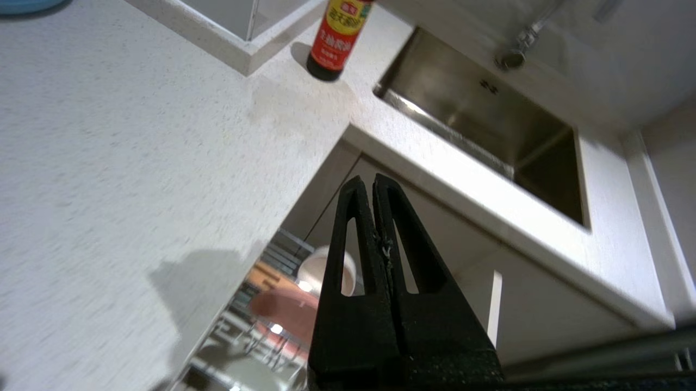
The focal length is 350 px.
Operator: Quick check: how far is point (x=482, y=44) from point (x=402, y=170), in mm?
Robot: 553
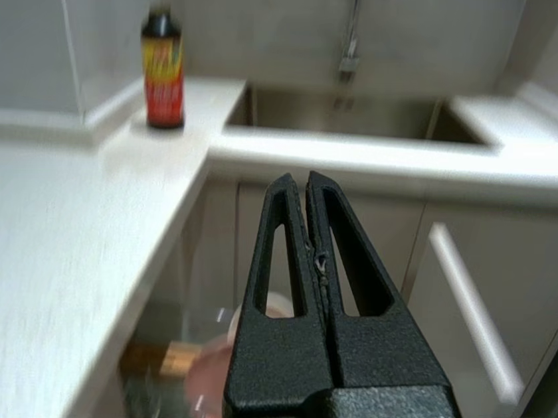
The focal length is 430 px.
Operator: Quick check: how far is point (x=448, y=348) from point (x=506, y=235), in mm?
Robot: 262
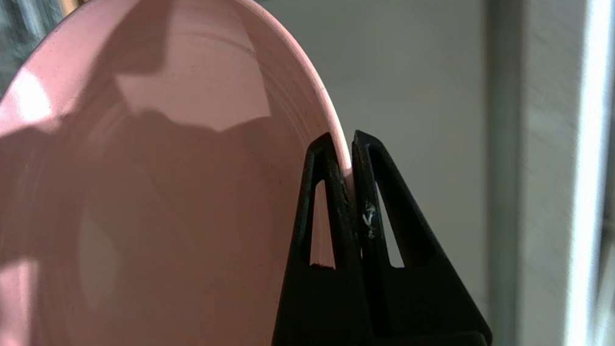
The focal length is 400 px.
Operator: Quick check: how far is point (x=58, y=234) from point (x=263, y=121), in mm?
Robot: 119
